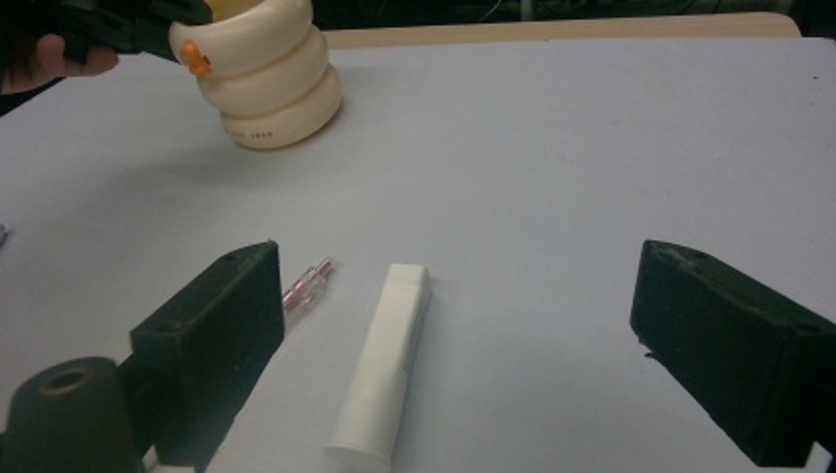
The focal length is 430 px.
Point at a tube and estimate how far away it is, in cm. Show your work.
Pixel: (385, 363)
Endpoints: (357, 361), (411, 373)
Apparent size = sqrt((411 - 357)^2 + (373 - 361)^2) = 55 px
Physical size ≈ 2.3 cm
Distance = focal length * physical size / apparent size = 430 * 2.3 / 55 = 18.0 cm
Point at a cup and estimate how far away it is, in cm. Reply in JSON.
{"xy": [271, 83], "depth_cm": 30.0}
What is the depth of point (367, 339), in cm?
18.4
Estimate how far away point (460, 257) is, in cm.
23.1
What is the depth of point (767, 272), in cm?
19.1
